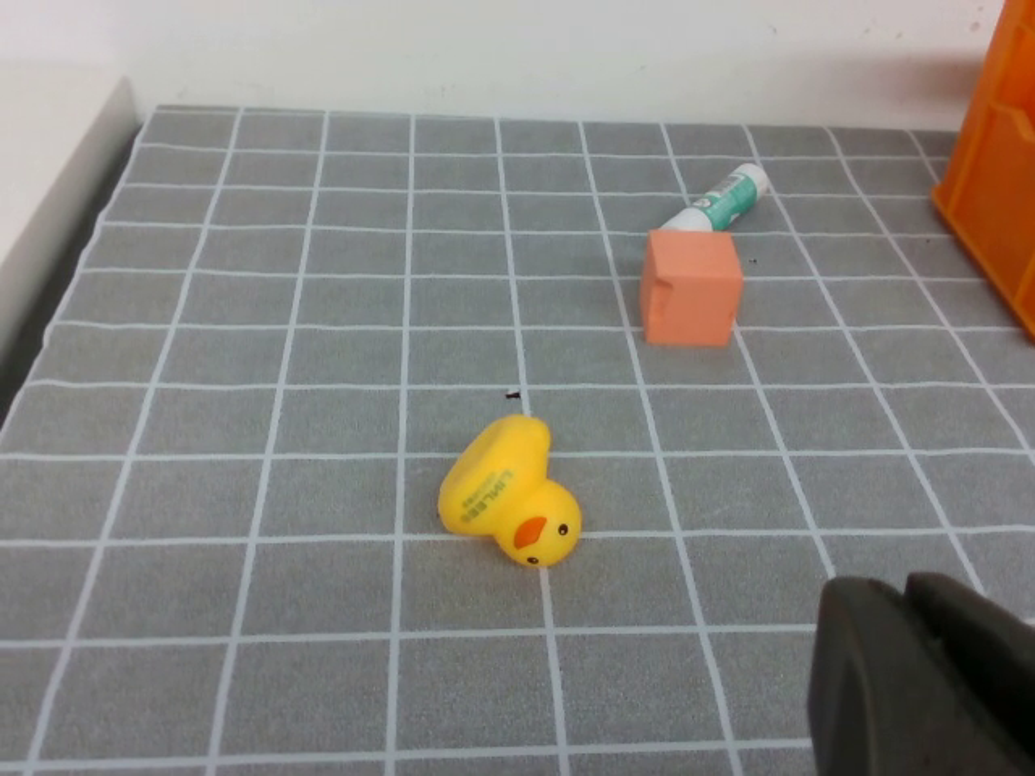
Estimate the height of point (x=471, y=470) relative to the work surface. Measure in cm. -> 2.6
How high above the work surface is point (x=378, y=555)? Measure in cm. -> 0.0
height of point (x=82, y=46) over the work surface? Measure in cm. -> 2.8
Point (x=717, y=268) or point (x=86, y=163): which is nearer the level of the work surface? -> point (x=86, y=163)
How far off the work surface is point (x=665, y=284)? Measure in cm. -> 3.0
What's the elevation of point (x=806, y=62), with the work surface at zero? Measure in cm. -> 3.4
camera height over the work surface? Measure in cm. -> 26.5
